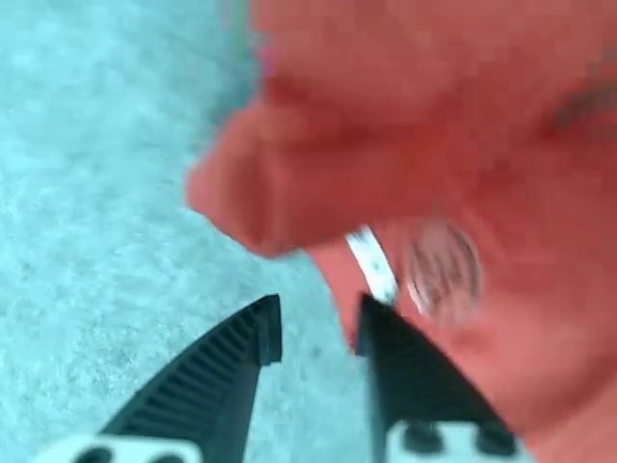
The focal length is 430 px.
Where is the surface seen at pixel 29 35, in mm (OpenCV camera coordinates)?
(-115, -82, 180)

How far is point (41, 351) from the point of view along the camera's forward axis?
0.741 ft

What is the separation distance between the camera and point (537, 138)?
132mm

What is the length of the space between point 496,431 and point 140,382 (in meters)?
0.182

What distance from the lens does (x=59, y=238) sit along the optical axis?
20.3 centimetres

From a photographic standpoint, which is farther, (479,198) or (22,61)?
(22,61)

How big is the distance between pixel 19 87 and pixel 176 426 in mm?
176

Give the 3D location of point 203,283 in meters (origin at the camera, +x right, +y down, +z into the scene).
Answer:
(-0.045, 0.022, 0.188)

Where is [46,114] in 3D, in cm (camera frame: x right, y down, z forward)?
(-11.2, -5.1, 18.7)

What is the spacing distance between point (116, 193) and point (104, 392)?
10.5 centimetres

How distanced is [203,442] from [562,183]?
0.122 meters

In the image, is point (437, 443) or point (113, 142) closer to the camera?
point (437, 443)

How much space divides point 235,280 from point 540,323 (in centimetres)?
11.4

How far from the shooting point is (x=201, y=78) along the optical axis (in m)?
0.166

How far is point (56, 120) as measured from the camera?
0.187m

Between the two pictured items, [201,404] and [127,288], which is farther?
[127,288]

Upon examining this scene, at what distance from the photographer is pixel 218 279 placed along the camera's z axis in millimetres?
186

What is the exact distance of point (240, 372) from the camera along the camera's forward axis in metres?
0.099

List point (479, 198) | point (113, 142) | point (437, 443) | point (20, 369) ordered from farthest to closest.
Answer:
point (20, 369) > point (113, 142) > point (479, 198) > point (437, 443)

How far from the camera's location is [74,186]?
0.193 meters

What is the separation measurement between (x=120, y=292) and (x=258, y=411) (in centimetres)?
8.3

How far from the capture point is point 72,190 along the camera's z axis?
19.4 cm

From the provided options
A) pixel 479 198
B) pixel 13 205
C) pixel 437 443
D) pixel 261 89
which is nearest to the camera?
pixel 437 443
